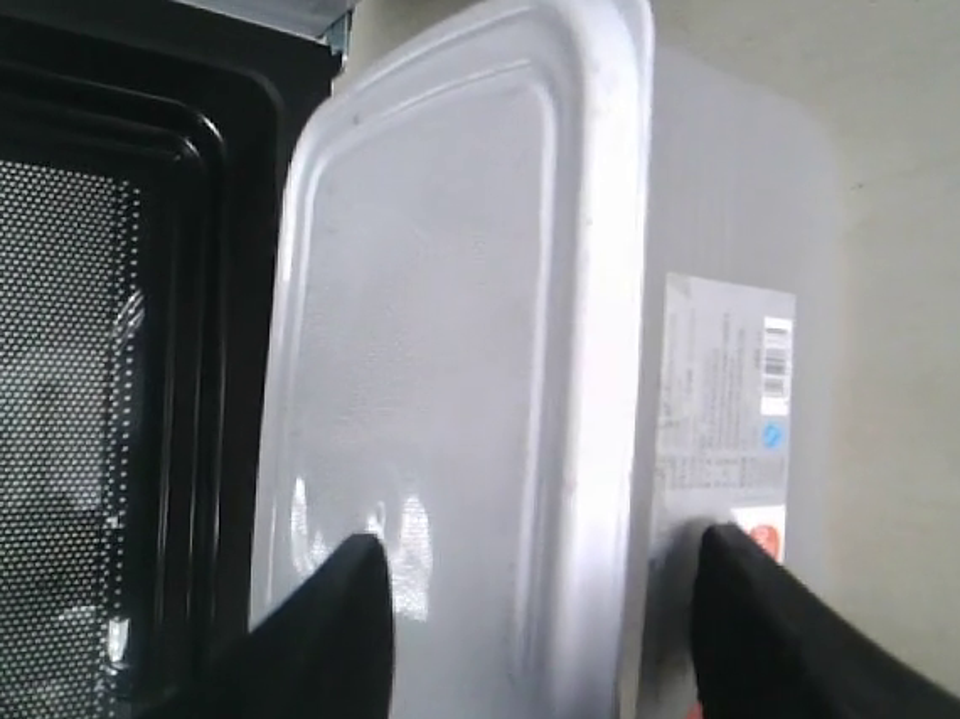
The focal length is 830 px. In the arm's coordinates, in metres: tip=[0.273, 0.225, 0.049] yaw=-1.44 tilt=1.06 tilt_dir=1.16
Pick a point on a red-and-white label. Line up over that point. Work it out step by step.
Red-and-white label: at (726, 421)
Going straight down, the gripper lands at: (546, 603)
Offset right in the image ≈ 0.008 m
Offset up in the image ≈ 0.027 m
Image right, in the arm's axes = (cos(yaw), sin(yaw)) = (cos(-1.44), sin(-1.44)) = (0.130, -0.991)
Image up, in the arm's axes = (-sin(yaw), cos(yaw)) = (0.991, 0.130)
Move = offset right × image right + offset up × image up = 0.008 × (0.130, -0.991) + 0.027 × (0.991, 0.130) = (0.028, -0.004) m
New position = tip + move = (0.273, 0.225) + (0.028, -0.004) = (0.301, 0.221) m
Length of the move = √(0.028² + (-0.004)²) = 0.028 m
Lined up to begin with (within 0.02 m)? 0.028 ≥ 0.02, so no
